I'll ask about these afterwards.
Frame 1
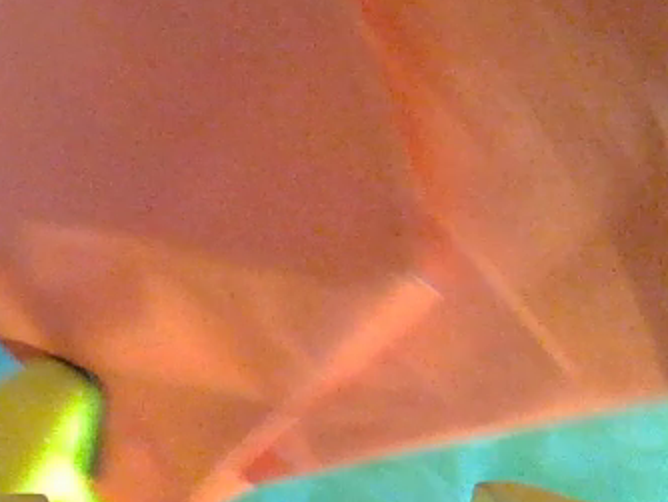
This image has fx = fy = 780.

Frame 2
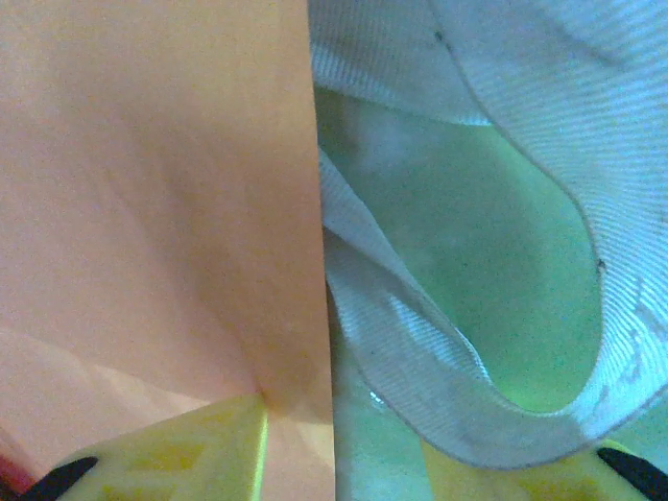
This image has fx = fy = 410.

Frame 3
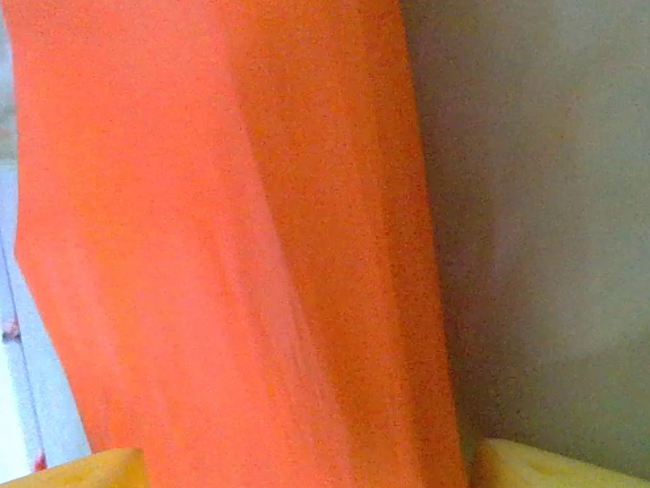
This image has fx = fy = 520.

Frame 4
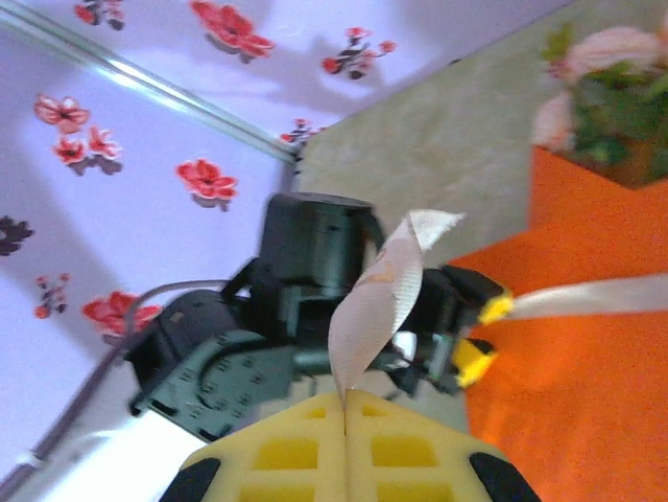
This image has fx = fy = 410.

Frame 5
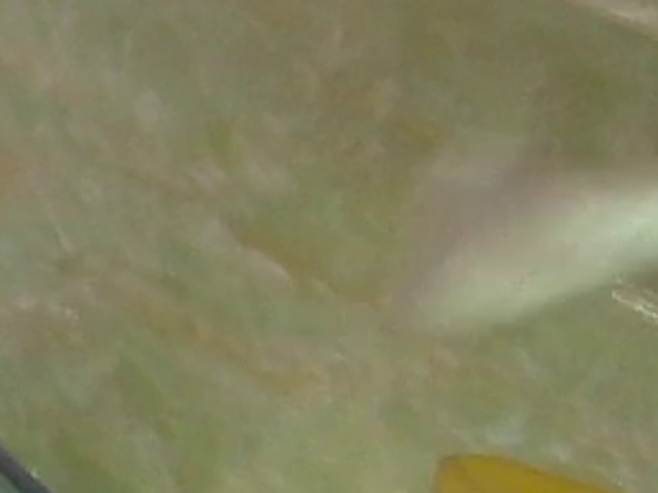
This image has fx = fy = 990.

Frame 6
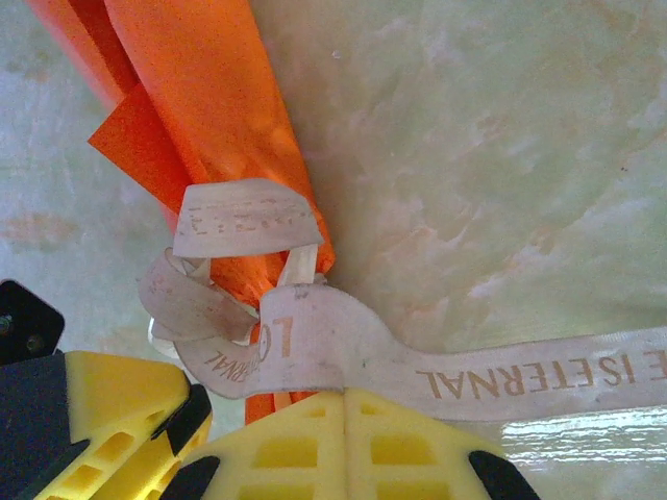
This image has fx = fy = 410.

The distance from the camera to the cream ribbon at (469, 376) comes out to 148 millimeters.
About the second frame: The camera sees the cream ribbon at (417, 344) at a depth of 77 millimeters.
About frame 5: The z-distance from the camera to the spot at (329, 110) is 269 millimeters.
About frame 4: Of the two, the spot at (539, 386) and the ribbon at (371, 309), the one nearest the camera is the ribbon at (371, 309).
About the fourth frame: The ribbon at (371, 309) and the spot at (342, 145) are 624 millimeters apart.
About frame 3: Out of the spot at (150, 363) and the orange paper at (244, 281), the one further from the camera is the spot at (150, 363).
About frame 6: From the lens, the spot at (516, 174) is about 158 millimeters away.
